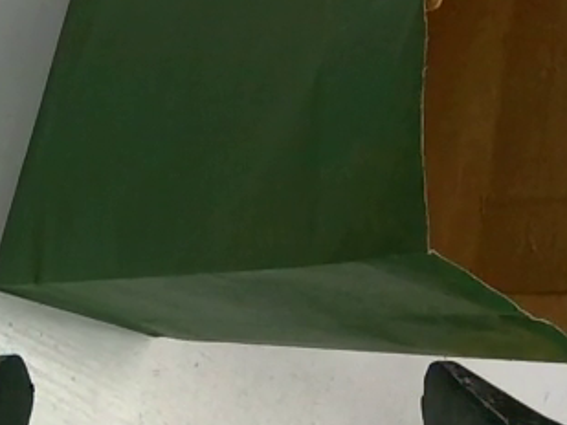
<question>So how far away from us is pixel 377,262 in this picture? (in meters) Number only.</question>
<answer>0.193</answer>
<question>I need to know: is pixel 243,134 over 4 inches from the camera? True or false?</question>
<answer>True</answer>
